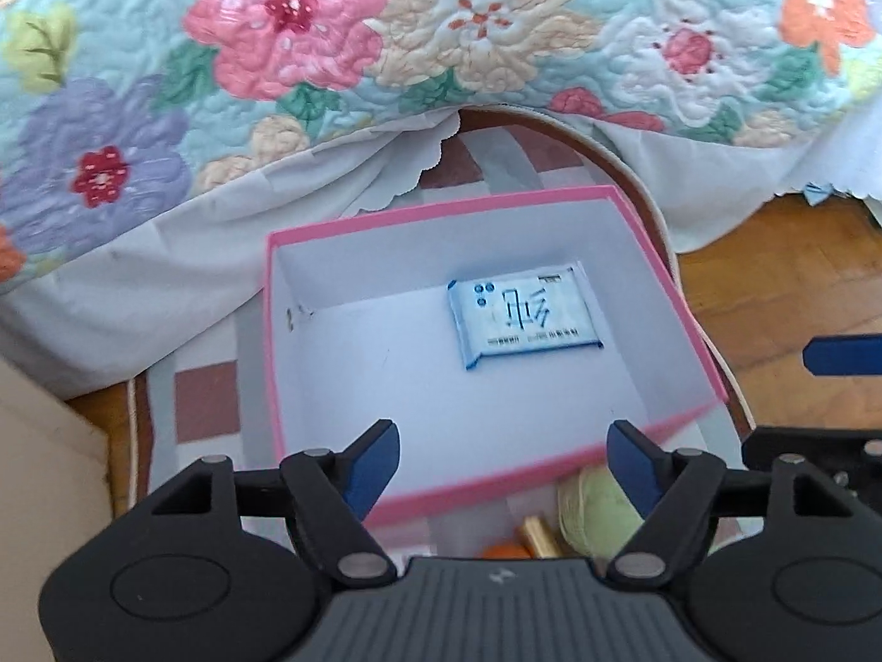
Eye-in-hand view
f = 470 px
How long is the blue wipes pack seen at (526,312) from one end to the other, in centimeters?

About 12.1 cm

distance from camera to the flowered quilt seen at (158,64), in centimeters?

About 23.3 cm

